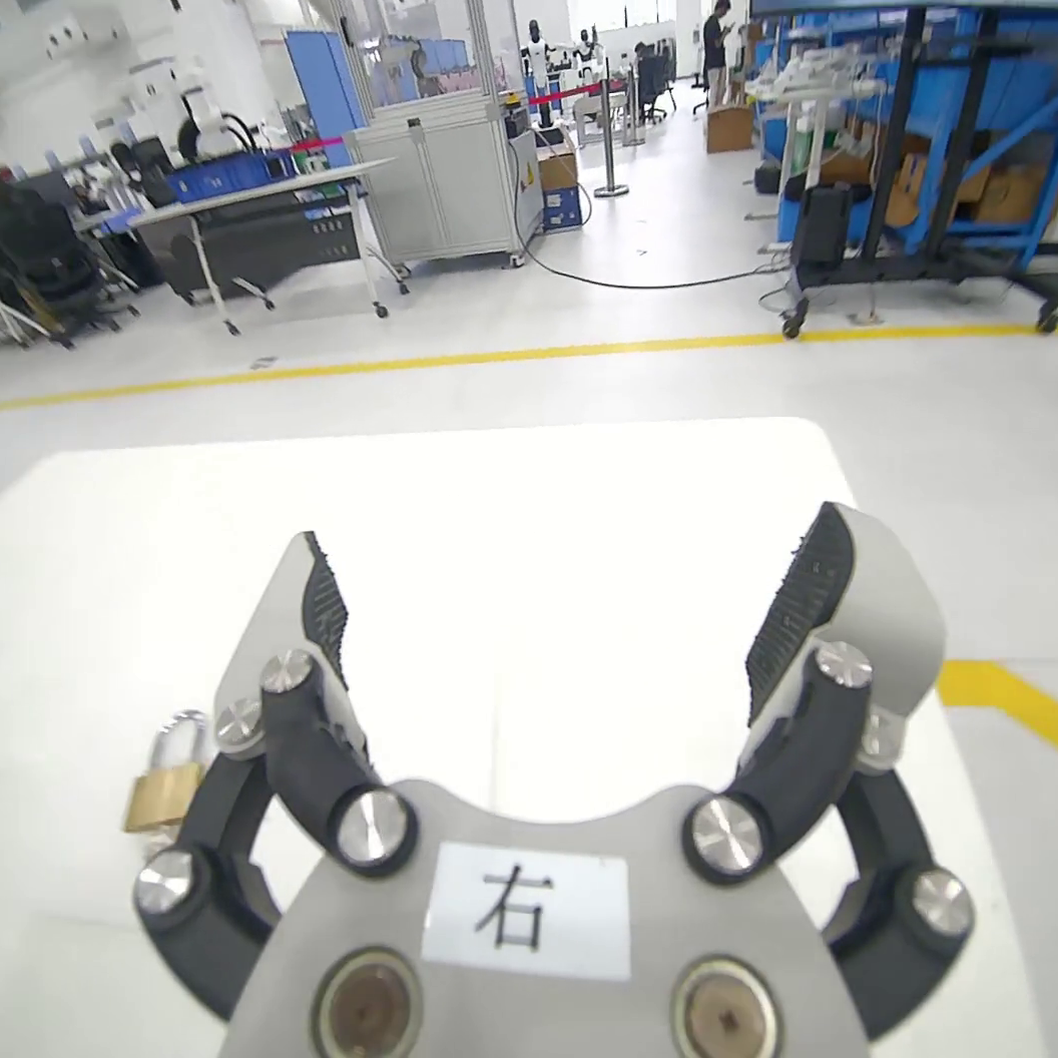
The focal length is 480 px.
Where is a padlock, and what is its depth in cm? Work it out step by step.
Pixel: (162, 795)
Edges: (146, 831), (199, 711)
Span in the image = √((199 − 146)² + (831 − 711)²) = 131 px
Actual span ≈ 7.7 cm
Distance from the camera = focal length × actual span / span in the image = 480 × 7.7 / 131 = 28.2 cm
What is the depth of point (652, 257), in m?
2.927
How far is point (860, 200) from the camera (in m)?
2.210
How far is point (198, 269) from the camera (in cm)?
344.0
